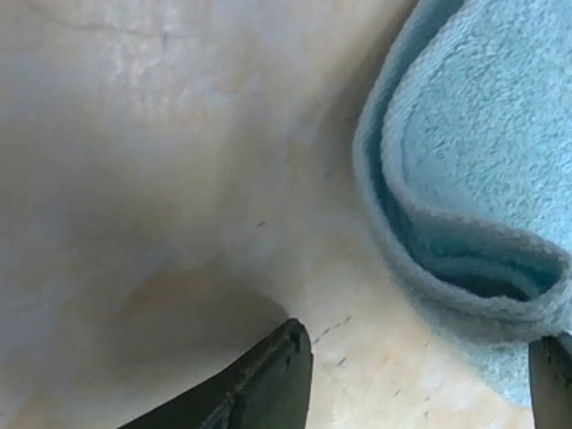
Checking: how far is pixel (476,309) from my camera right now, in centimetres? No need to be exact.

13 cm

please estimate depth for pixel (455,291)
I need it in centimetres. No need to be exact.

13 cm

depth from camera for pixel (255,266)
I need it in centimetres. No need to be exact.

14 cm

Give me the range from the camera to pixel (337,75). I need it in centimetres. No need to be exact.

14 cm

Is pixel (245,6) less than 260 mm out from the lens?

yes

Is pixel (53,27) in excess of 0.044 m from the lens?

yes

